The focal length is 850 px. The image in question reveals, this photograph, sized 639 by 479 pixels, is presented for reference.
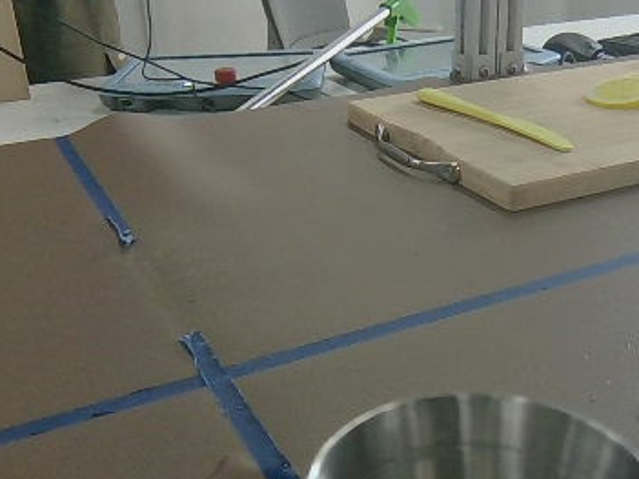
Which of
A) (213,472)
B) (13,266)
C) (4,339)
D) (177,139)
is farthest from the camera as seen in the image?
(177,139)

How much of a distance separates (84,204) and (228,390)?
0.250 m

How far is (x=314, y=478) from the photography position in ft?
0.513

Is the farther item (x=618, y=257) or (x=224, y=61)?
(x=224, y=61)

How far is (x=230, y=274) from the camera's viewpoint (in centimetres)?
45.0

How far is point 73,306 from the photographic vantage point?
42.7 centimetres

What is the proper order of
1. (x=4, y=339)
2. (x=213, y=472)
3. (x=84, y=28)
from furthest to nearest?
1. (x=84, y=28)
2. (x=4, y=339)
3. (x=213, y=472)

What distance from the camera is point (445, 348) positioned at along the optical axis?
36.9 cm

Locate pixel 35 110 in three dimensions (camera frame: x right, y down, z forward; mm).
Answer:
(-383, -174, 1206)

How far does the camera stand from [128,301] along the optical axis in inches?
16.84

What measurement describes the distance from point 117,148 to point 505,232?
0.321 m

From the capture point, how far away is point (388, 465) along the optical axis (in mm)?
172

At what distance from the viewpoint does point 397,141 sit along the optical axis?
631 millimetres

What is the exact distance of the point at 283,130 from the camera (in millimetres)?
692

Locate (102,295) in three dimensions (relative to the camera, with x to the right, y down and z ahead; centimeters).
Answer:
(-10.7, 2.9, 43.6)

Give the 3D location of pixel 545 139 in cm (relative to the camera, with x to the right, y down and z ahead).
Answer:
(15.5, -6.9, 57.2)

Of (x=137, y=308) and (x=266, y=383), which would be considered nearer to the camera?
(x=266, y=383)

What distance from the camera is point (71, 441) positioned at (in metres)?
0.324

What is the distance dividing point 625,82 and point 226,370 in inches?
18.45

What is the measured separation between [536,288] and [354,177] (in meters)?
0.199

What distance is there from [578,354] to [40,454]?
0.219 meters

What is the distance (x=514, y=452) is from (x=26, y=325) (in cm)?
29.9

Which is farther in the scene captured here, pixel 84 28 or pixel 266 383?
pixel 84 28
